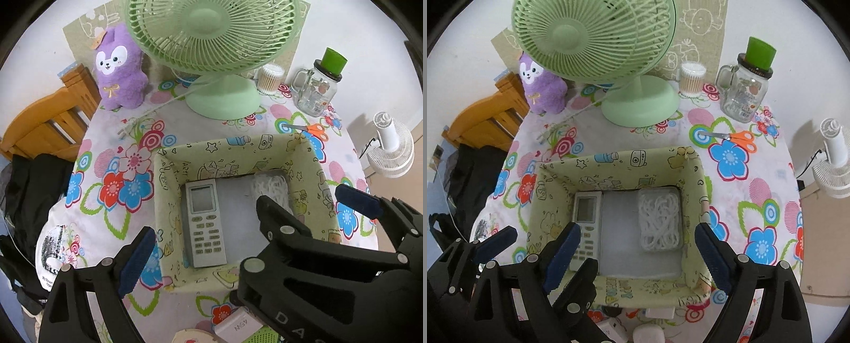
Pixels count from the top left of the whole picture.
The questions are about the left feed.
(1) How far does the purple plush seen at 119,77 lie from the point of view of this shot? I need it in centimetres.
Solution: 24.8cm.
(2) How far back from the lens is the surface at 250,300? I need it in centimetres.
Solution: 5.0cm.
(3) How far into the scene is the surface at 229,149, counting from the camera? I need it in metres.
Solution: 0.187m.
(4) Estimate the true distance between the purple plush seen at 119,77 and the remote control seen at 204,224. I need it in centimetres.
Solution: 34.5cm.
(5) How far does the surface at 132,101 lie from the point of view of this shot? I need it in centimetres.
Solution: 31.5cm.
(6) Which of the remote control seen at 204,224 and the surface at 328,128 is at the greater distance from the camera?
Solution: The surface at 328,128.
